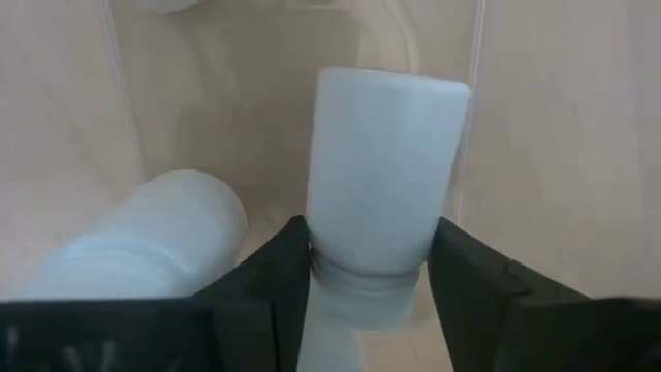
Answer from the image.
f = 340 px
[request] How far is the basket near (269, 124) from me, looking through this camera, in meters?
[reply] 0.114
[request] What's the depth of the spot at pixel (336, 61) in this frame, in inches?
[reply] 4.3
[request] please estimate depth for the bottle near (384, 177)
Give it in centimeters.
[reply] 8.2
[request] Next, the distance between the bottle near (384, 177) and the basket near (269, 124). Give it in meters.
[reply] 0.051
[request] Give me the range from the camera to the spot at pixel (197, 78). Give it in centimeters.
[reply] 10.8
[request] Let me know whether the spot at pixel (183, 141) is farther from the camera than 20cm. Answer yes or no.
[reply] No.
